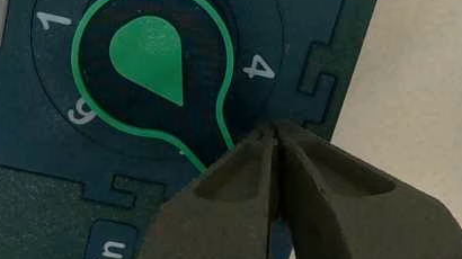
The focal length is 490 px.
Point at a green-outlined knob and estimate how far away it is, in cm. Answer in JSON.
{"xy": [152, 55], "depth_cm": 12.5}
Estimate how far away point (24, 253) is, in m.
0.16
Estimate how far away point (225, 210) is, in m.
0.08
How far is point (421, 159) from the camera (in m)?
0.26
